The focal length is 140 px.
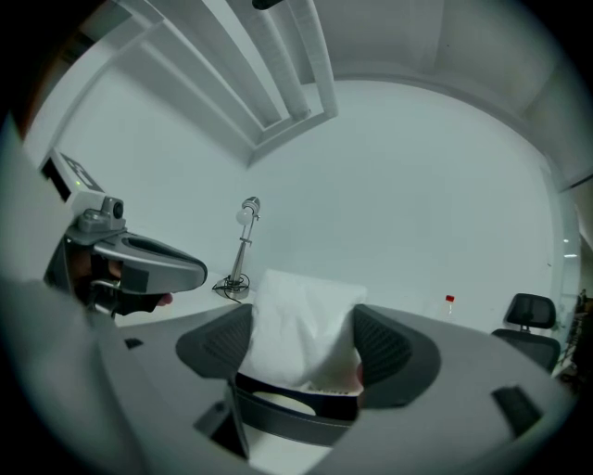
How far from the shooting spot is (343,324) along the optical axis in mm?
79

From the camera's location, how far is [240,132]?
0.745m

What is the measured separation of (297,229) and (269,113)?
0.908 m

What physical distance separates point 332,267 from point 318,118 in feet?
3.028

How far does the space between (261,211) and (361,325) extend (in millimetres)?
752

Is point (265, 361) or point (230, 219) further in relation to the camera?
point (230, 219)

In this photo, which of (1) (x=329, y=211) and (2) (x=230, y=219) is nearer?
(1) (x=329, y=211)

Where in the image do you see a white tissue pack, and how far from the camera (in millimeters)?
[301, 326], 82 millimeters

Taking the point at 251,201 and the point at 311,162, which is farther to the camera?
the point at 311,162

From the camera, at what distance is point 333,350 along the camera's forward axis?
74 mm

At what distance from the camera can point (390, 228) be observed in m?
0.523

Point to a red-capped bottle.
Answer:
(449, 305)

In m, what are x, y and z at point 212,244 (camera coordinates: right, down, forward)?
(-0.505, 0.050, 0.746)

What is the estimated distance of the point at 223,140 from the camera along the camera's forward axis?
0.664 meters

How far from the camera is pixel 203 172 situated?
24.08 inches

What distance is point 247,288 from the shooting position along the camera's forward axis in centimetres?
60.3

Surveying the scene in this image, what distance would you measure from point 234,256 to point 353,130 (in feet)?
3.527

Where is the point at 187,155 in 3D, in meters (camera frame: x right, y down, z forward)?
(-0.531, -0.386, 0.511)

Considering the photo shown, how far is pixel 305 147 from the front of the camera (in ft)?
2.430
